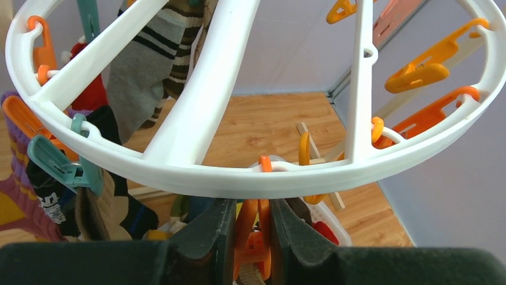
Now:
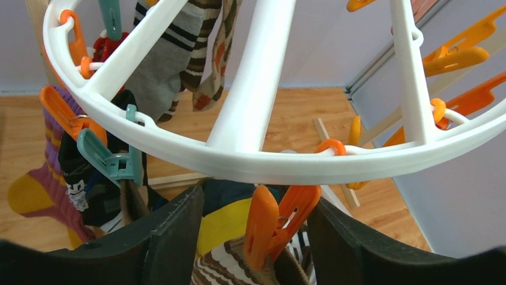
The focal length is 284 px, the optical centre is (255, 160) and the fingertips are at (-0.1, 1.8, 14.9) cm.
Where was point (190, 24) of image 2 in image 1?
[172, 32]
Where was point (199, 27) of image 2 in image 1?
[181, 36]
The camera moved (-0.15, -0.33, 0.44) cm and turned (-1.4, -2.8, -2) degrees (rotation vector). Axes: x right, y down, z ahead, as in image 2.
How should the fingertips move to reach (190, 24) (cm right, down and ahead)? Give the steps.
Match in image 1: (172, 32)
Lens distortion: small
Without the rotation = (172, 32) rotated by (1.4, 2.8, 2) degrees = (191, 23)
Disparity in x = 191 - 190 = 1 px, too small to triangulate
Estimated depth ≈ 33.5 cm
Right of the camera = (x - centre x) * depth / focal length = (190 - 255) * 33.5 / 284 = -7.7 cm
Down from the camera = (y - centre y) * depth / focal length = (24 - 160) * 33.5 / 284 = -16.0 cm
Offset = (right, down, depth) - fingertips = (-7.7, -16.0, 33.5) - (-0.1, 1.8, 14.9) = (-7.6, -17.8, 18.6) cm
If I closed now, would that point be between the fingertips? no
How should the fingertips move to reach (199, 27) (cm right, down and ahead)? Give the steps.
Match in image 1: (181, 36)
Lens distortion: small
Without the rotation = (181, 36) rotated by (1.4, 2.8, 2) degrees = (199, 27)
Disparity in x = 199 - 199 = 0 px, too small to triangulate
Estimated depth ≈ 34.0 cm
Right of the camera = (x - centre x) * depth / focal length = (199 - 255) * 34.0 / 284 = -6.7 cm
Down from the camera = (y - centre y) * depth / focal length = (27 - 160) * 34.0 / 284 = -15.9 cm
Offset = (right, down, depth) - fingertips = (-6.7, -15.9, 34.0) - (-0.1, 1.8, 14.9) = (-6.6, -17.7, 19.1) cm
If I closed now, would that point be between the fingertips? no
